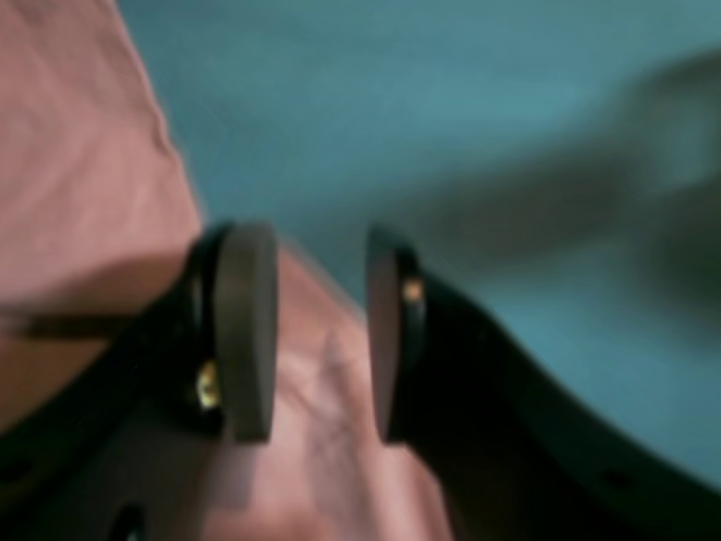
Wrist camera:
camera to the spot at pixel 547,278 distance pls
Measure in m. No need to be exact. ~0.16 m
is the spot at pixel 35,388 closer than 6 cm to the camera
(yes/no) No
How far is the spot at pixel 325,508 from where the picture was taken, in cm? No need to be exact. ~15 cm
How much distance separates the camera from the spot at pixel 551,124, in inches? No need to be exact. ~7 in
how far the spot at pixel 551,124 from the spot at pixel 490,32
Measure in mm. ~36 mm
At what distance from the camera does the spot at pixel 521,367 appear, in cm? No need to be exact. ~8 cm
